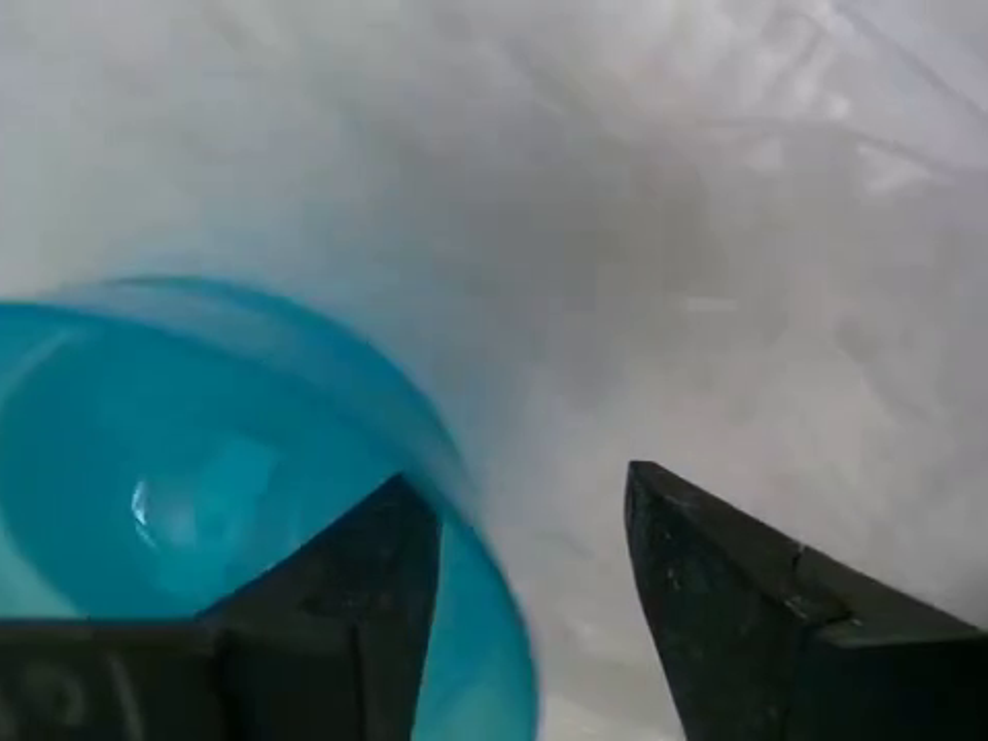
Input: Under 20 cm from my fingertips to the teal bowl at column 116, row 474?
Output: yep
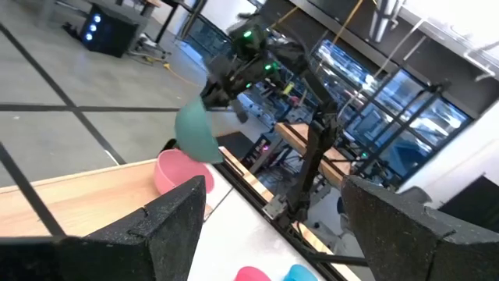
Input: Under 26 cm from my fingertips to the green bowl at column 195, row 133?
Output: nope
